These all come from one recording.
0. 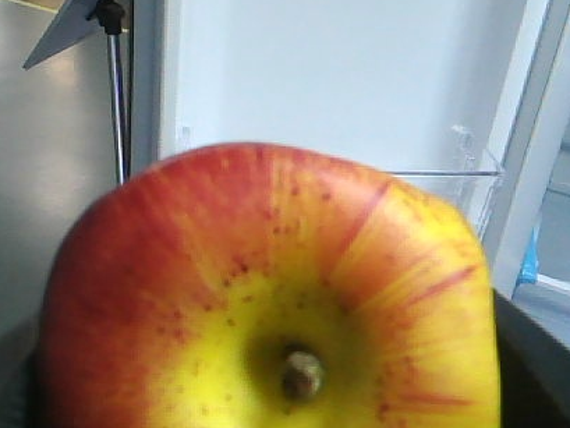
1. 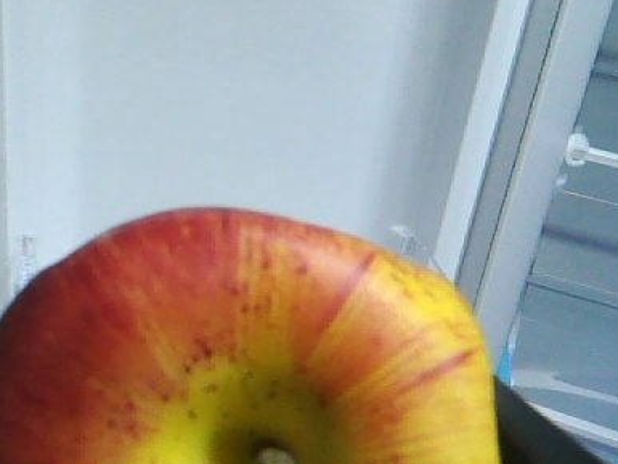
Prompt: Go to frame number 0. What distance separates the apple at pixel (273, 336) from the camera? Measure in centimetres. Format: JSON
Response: {"answer_cm": 9.2}

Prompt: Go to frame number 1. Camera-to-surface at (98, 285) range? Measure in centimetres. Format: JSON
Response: {"answer_cm": 8.8}

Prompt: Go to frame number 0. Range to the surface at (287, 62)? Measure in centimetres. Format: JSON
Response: {"answer_cm": 58.7}

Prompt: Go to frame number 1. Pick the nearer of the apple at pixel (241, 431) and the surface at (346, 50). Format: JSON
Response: {"answer": "apple at pixel (241, 431)"}

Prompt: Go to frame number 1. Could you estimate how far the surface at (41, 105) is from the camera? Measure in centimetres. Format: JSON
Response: {"answer_cm": 45.8}

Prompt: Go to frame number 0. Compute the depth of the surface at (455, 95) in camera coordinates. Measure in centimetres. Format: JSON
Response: {"answer_cm": 62.0}

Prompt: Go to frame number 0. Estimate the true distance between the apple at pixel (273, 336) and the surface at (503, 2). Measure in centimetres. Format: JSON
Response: {"answer_cm": 54.5}

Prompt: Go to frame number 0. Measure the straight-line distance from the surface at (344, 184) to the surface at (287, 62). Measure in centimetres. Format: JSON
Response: {"answer_cm": 51.1}

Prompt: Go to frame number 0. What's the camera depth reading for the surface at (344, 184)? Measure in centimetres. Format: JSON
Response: {"answer_cm": 9.2}

